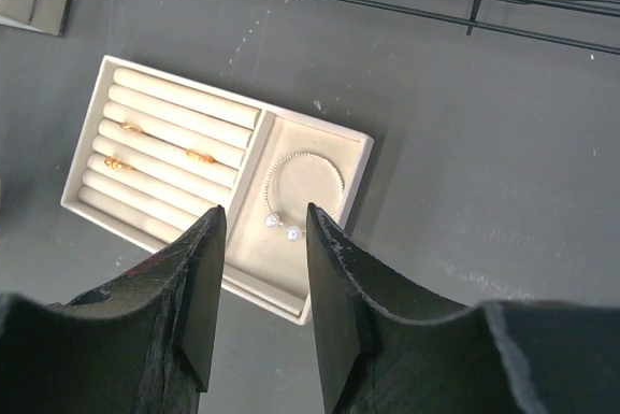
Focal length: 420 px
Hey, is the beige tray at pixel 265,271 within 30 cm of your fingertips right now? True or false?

True

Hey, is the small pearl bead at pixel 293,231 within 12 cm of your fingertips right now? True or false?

False

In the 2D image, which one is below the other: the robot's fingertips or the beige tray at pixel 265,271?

The beige tray at pixel 265,271

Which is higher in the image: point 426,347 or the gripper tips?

The gripper tips

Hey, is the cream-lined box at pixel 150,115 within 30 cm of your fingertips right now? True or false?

True

